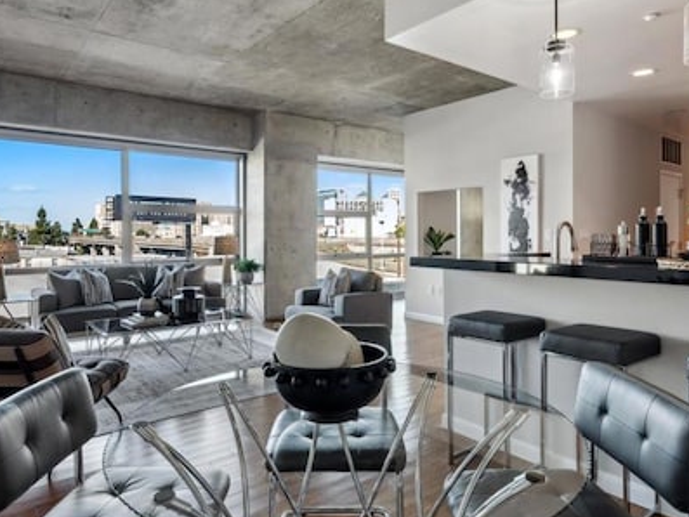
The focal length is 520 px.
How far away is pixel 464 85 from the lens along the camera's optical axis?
614 centimetres

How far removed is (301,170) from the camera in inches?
308

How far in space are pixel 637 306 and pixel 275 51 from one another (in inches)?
157

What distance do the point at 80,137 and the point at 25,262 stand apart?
168 centimetres

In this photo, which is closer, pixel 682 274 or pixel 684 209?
pixel 682 274

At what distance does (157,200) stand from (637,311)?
635cm

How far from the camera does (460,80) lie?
594cm

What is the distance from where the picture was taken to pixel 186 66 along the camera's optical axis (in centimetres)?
556

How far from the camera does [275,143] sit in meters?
7.57

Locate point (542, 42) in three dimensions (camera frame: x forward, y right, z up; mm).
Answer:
(3543, 1368, 1499)

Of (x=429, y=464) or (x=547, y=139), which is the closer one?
(x=429, y=464)

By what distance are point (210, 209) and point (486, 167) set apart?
3991 millimetres

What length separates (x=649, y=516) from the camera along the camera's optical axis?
2.31 meters

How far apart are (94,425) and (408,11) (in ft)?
10.1

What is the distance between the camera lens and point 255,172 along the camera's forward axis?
303 inches

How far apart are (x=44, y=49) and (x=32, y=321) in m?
2.90

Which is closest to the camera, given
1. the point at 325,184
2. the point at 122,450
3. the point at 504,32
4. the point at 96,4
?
the point at 122,450

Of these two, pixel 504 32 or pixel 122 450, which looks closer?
pixel 122 450

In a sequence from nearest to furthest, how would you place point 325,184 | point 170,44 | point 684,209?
point 170,44 < point 684,209 < point 325,184

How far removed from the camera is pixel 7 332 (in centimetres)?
261

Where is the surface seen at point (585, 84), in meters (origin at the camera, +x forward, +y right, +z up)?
(4.62, 2.17, 1.58)

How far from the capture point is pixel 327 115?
25.6 feet

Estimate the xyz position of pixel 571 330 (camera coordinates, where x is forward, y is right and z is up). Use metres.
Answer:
(2.46, 1.07, -0.34)
